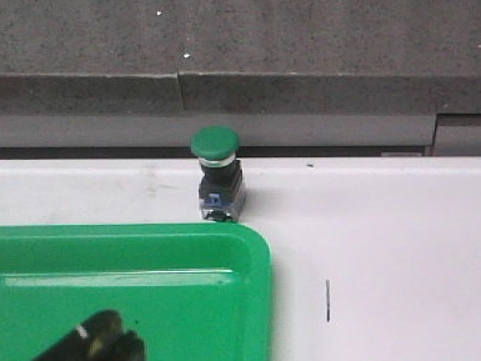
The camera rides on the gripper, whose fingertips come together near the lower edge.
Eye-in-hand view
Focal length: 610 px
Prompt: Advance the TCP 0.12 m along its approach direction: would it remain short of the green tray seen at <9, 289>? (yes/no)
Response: yes

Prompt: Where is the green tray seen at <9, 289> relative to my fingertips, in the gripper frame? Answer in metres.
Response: 0.238 m to the left, 0.165 m down and 0.304 m forward

